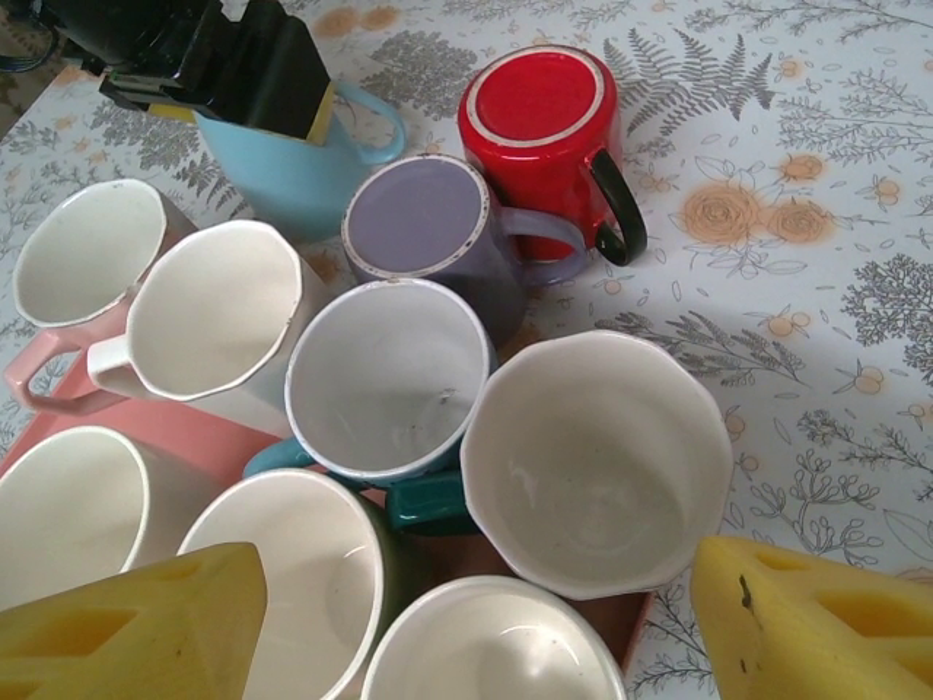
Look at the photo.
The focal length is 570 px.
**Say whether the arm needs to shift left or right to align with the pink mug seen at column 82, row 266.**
Left.

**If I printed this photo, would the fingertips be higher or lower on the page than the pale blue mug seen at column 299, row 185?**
Lower.

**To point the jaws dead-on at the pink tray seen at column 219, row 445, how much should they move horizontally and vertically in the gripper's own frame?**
Left: 0.149 metres / down: 0.122 metres.

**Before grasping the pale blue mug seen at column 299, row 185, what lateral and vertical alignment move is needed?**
Left: 0.103 metres / up: 0.016 metres.

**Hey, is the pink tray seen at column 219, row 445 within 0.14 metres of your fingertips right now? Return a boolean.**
False

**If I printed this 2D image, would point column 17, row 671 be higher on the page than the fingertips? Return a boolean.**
False.

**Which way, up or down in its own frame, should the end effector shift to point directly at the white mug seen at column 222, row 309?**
Down.

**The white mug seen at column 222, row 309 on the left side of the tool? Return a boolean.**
True

